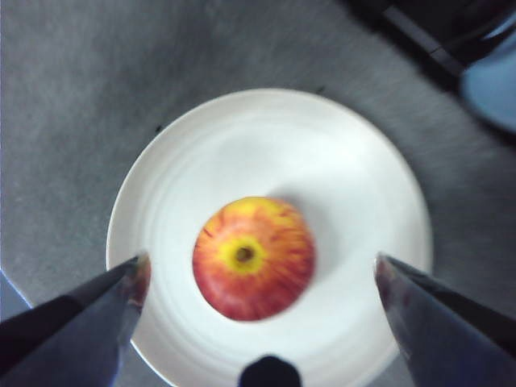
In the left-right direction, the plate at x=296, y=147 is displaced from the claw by 2.2 cm right.
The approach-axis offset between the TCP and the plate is 12.8 cm.
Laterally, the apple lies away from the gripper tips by 0.5 cm left.
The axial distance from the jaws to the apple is 4.1 cm.
